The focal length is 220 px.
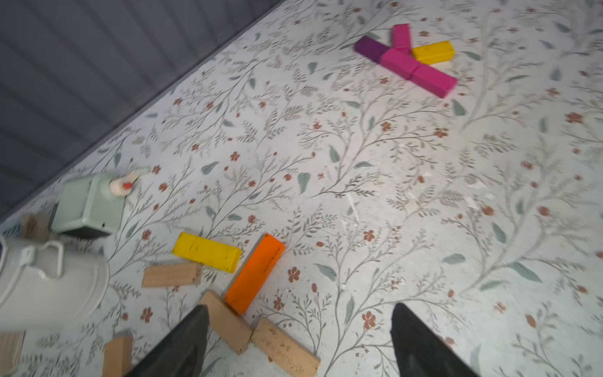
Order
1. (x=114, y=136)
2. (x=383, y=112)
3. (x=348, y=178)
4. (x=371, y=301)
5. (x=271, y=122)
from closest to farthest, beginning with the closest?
(x=371, y=301)
(x=348, y=178)
(x=383, y=112)
(x=271, y=122)
(x=114, y=136)

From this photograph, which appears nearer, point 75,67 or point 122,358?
point 122,358

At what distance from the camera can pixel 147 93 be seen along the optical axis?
460mm

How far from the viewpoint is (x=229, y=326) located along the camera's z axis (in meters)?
0.244

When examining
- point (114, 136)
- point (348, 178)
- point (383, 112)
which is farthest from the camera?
point (114, 136)

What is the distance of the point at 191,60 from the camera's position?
0.484m

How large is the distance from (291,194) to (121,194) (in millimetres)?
261

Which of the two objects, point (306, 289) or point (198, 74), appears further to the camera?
point (198, 74)

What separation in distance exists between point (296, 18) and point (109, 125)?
17.66 inches

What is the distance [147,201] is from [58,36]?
0.276m

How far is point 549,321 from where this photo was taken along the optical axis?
0.217 metres

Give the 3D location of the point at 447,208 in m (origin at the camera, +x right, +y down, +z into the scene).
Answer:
(0.180, 0.023, 0.274)

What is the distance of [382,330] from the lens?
234 mm

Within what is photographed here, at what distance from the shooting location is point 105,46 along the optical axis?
0.379 m

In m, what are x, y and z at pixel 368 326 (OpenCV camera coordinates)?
(0.072, 0.139, 0.237)

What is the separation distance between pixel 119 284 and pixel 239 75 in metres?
0.383

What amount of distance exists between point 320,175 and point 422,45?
294mm

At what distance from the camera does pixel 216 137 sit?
0.380 metres

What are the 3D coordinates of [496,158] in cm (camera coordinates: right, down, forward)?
(25.2, -3.6, 28.9)

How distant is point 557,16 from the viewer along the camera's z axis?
14.48 inches

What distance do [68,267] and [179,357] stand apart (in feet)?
1.015

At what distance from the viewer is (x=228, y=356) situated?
0.245 meters
